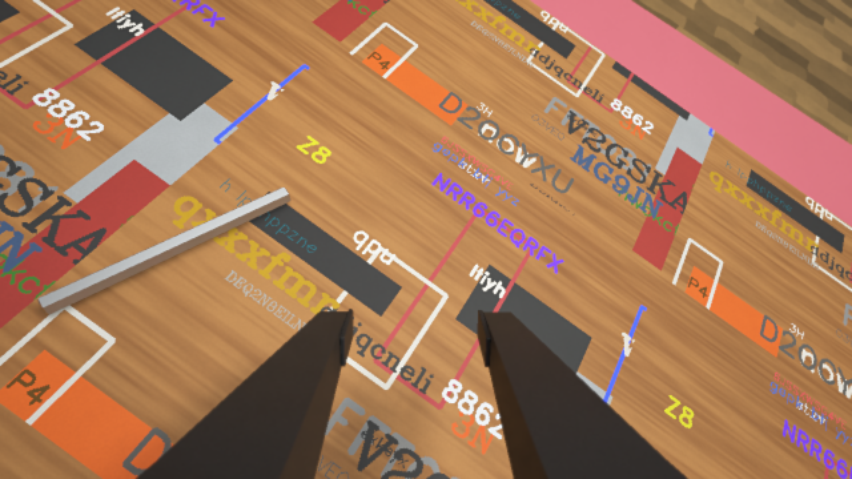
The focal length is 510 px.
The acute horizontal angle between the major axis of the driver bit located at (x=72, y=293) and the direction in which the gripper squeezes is 37 deg.
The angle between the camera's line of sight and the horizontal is 60 deg.
